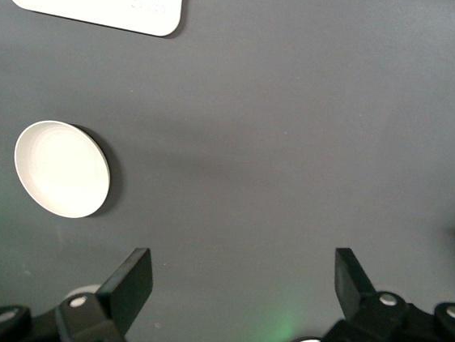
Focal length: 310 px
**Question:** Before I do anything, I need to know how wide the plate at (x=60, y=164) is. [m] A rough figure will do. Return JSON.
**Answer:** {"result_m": 0.20}

